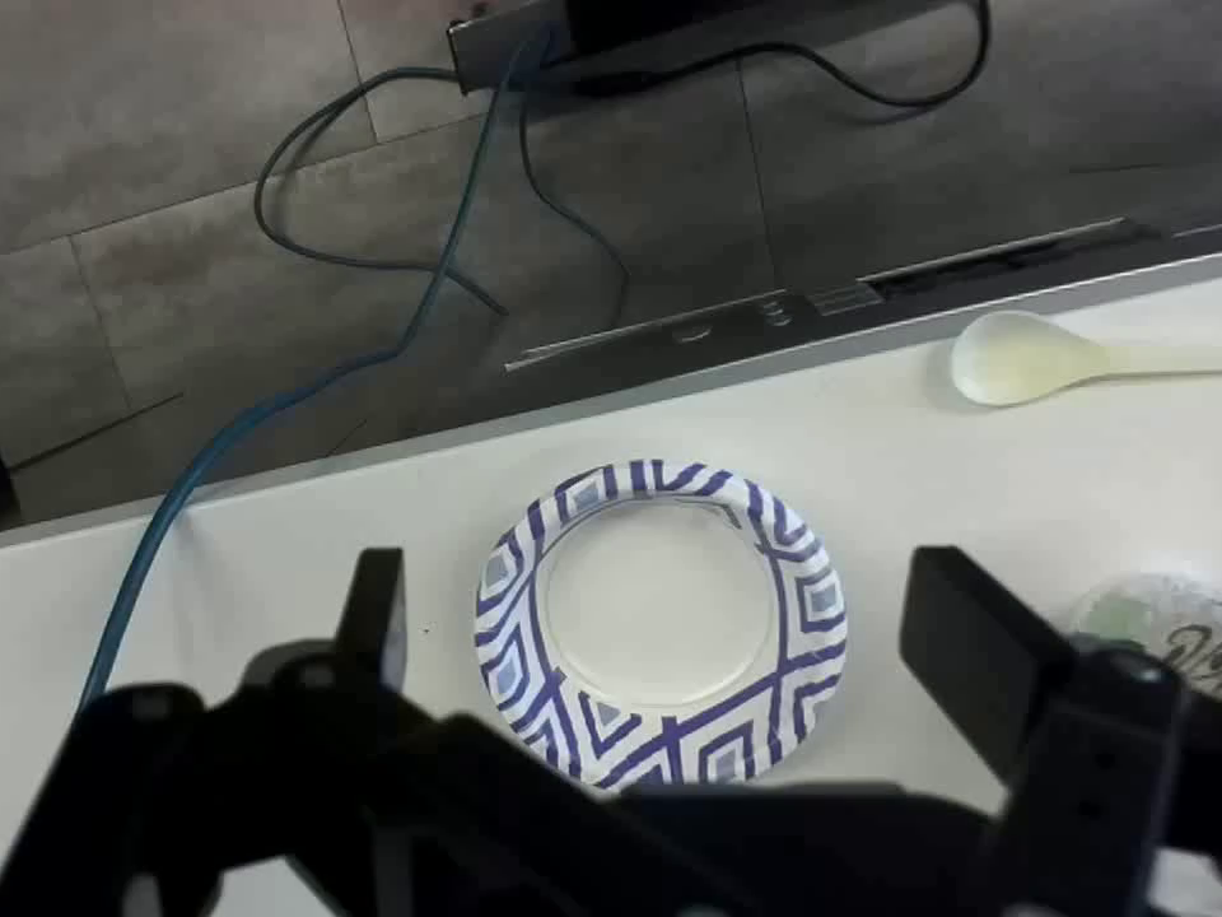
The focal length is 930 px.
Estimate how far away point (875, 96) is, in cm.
115.2
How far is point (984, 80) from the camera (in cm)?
113.6
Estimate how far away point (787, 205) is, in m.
1.203
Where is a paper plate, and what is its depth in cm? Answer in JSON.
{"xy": [662, 606], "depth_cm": 41.9}
